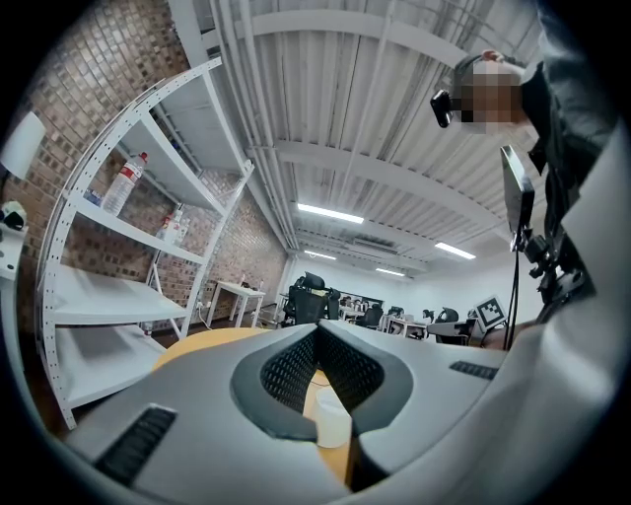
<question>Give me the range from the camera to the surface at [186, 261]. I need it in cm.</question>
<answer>138.3</answer>
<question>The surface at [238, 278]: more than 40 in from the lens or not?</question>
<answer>Yes</answer>
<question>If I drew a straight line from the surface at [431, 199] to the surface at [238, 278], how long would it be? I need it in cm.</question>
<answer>351.1</answer>
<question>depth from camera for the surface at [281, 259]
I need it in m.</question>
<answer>5.229</answer>
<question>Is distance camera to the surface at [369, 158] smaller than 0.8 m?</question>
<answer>No</answer>
